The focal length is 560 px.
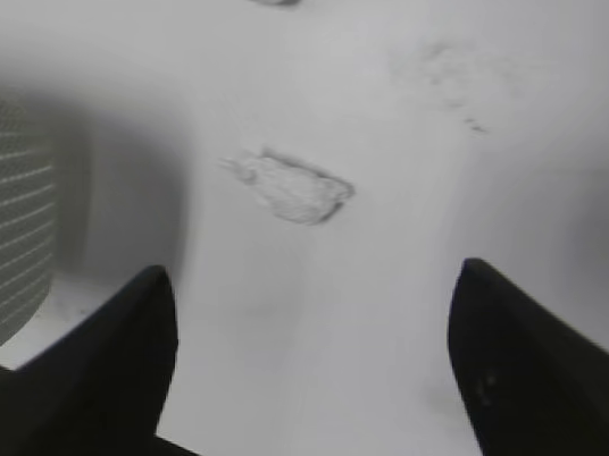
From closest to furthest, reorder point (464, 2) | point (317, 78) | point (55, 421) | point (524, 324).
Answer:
point (55, 421) → point (524, 324) → point (464, 2) → point (317, 78)

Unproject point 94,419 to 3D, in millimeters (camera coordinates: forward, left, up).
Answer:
(83, 30, -27)

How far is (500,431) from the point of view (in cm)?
9.7

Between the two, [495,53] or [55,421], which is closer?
[55,421]

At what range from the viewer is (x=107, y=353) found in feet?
0.287

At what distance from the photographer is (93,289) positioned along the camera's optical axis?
0.399m

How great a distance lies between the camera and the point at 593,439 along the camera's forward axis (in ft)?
0.215

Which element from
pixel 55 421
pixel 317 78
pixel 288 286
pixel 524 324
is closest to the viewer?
pixel 55 421

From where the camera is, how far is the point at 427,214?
295 millimetres

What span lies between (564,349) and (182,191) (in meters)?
0.291

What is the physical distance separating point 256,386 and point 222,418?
40 millimetres

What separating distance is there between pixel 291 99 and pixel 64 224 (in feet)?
0.634

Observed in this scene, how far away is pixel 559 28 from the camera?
250 mm

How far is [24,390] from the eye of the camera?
0.077 metres

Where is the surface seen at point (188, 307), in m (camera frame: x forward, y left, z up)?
(0.372, 0.076, -0.052)

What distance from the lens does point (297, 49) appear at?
0.972 feet

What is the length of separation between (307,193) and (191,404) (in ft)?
0.609

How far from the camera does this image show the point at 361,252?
0.314 metres

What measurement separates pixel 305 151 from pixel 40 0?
19.7 cm

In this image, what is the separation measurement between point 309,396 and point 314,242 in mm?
100

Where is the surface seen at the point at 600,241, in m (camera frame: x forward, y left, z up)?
(0.267, -0.142, -0.006)

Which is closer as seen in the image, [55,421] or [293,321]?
[55,421]

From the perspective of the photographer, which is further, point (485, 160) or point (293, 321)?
point (293, 321)
